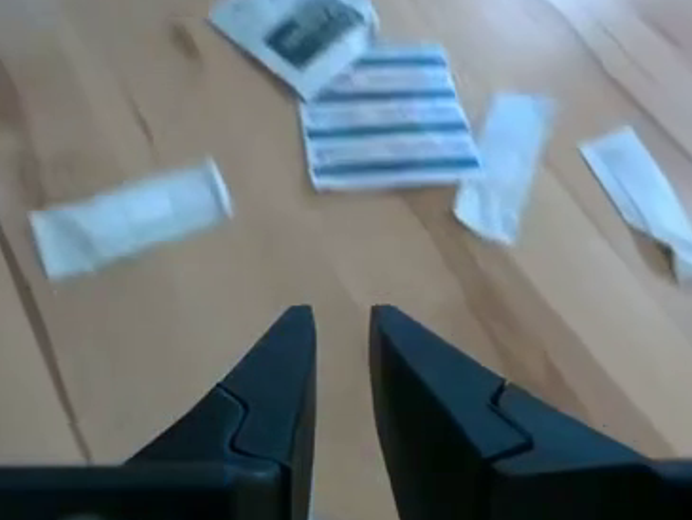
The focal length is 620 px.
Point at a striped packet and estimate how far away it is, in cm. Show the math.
Pixel: (389, 141)
Edges: (302, 123), (463, 111)
Size in pixels = √((463 - 302)² + (123 - 111)²) = 161 px
Actual size ≈ 6.0 cm
Depth = focal length × actual size / size in pixels = 620 × 6.0 / 161 = 23.1 cm
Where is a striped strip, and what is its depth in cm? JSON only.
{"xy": [461, 162], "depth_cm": 21.5}
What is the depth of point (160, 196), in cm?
19.7
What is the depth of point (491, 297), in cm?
19.3
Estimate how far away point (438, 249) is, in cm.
19.9
